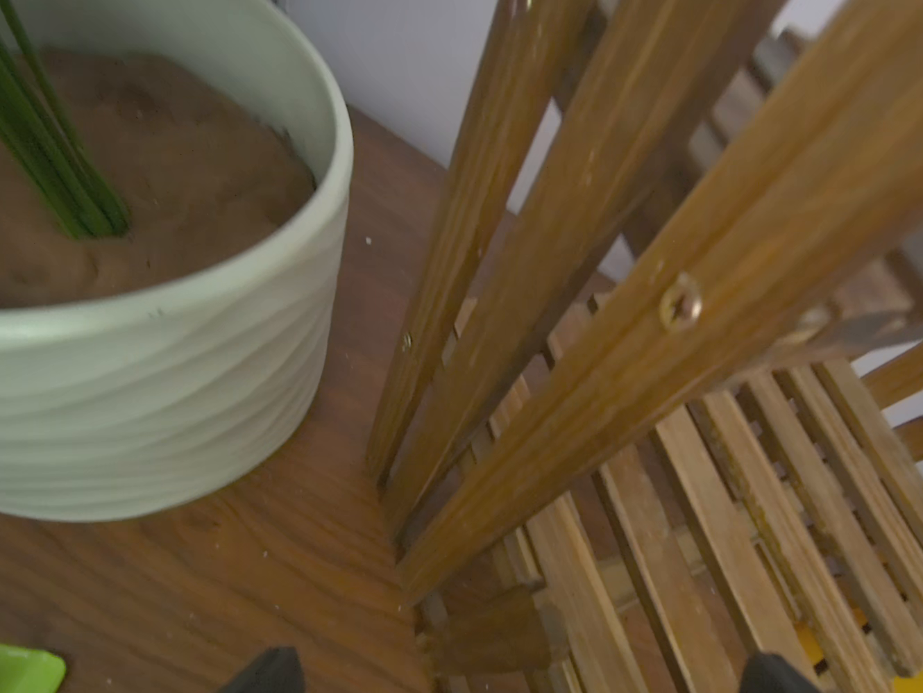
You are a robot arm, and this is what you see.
L/R of the white ribbed pot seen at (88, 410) w.r.t. gripper: left
the white ribbed pot approach depth from the gripper tips (m): 0.074
